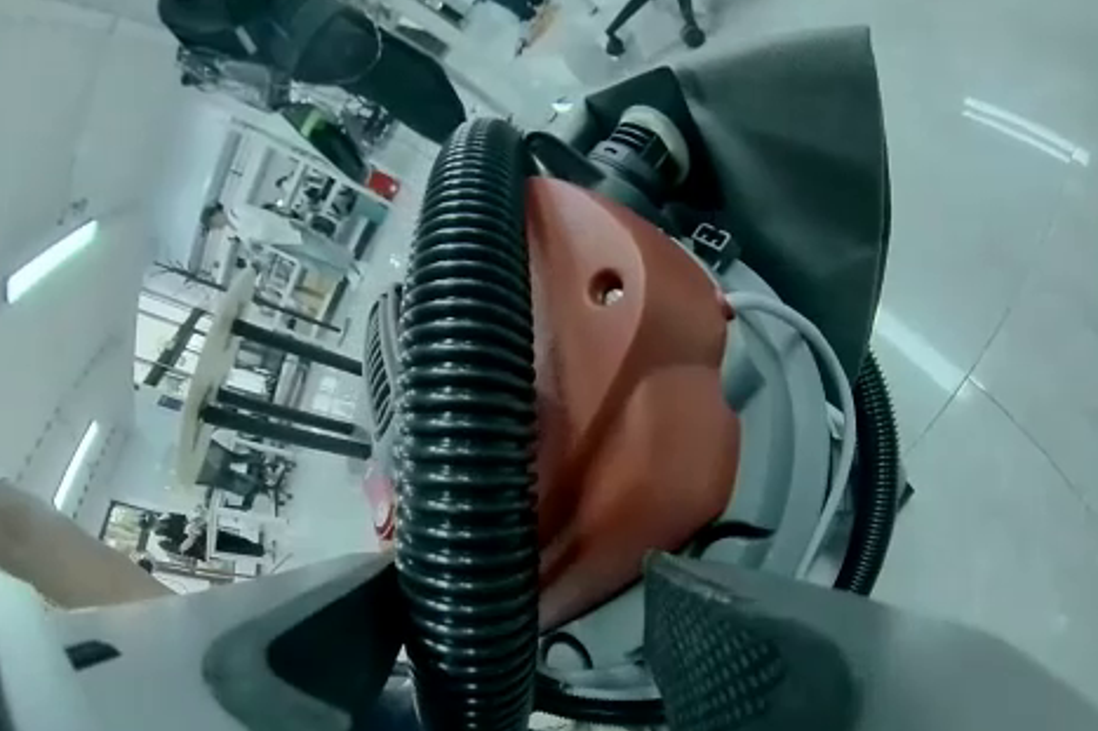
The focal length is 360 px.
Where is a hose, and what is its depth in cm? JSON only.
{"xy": [466, 433], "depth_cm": 9.2}
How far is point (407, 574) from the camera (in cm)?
8.7
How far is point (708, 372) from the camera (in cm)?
12.4
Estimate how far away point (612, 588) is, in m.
0.151
